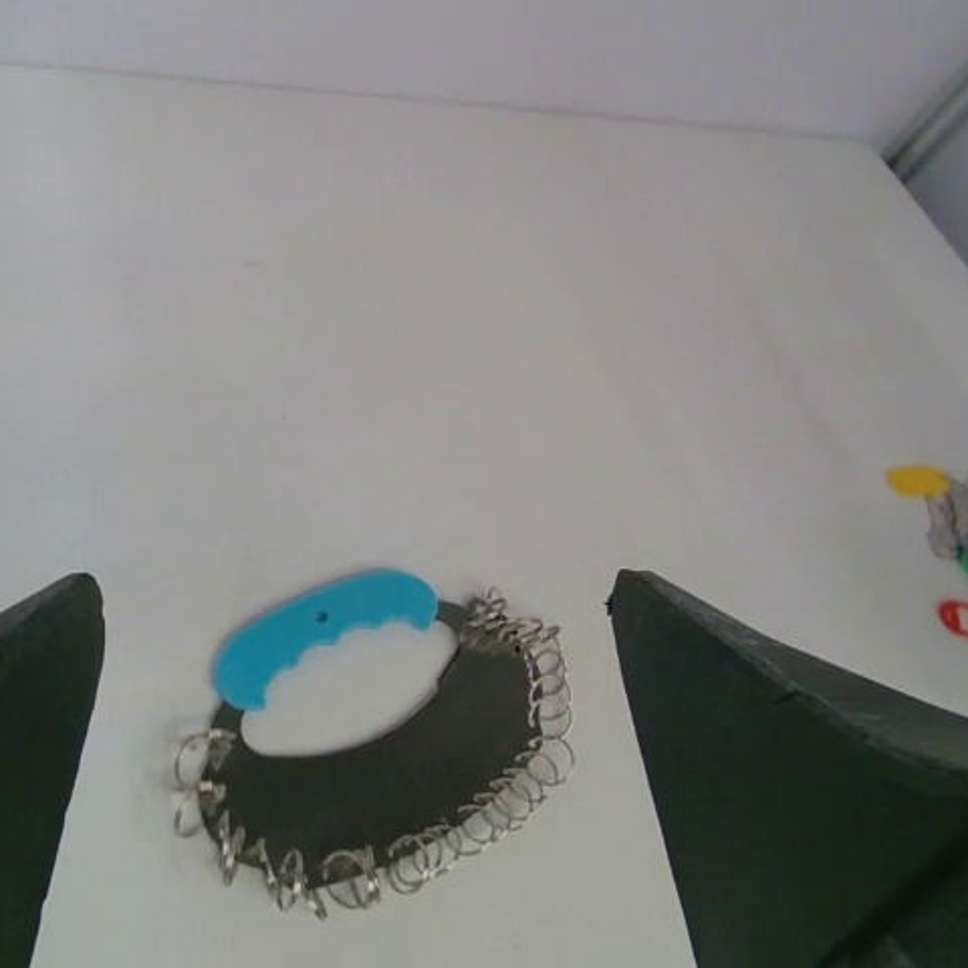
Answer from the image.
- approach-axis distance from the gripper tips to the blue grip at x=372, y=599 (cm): 14.6
